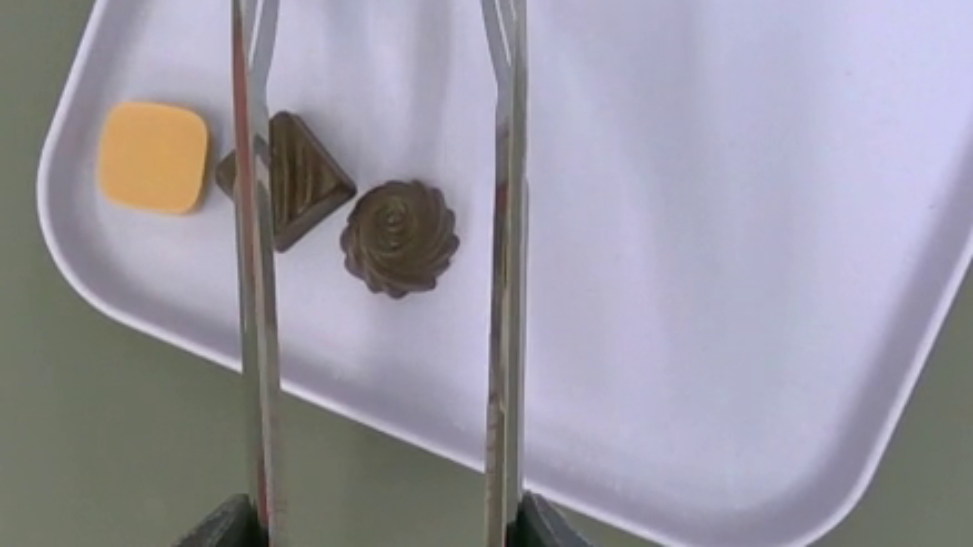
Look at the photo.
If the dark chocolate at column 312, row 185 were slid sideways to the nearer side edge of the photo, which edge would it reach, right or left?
Left
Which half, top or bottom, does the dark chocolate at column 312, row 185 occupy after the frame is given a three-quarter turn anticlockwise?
Top
